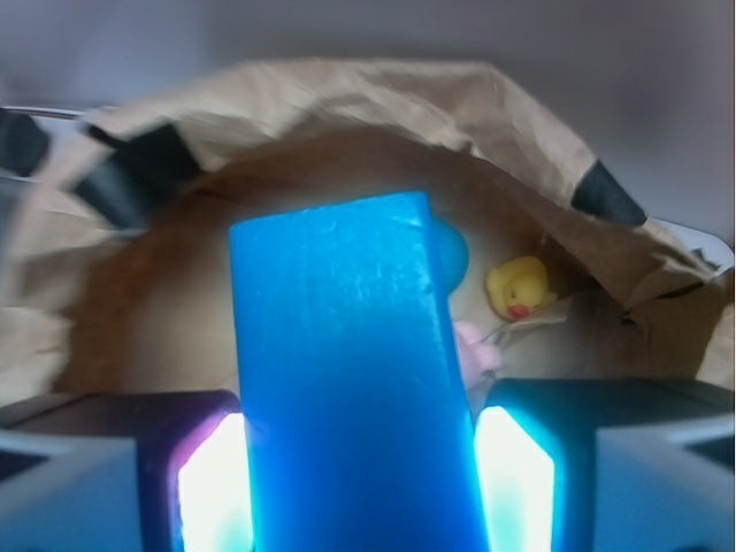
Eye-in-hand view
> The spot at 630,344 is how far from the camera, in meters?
about 0.193 m
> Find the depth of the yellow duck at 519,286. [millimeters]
about 206 mm
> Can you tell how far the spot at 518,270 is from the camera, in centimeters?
about 20.8 cm
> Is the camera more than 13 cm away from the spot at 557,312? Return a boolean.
true
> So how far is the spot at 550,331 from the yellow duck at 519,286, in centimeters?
about 3.2 cm
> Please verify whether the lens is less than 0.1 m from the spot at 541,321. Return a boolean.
false
